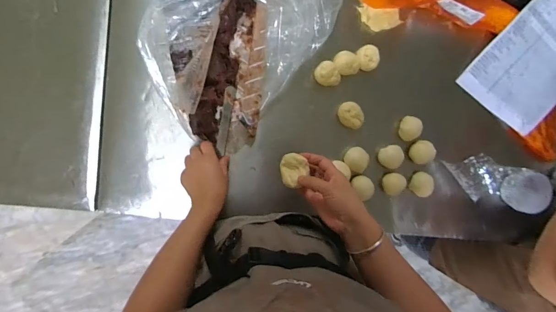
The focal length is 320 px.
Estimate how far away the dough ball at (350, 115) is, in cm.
69.7
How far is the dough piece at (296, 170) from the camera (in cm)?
53.9
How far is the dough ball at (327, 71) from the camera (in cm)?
67.0
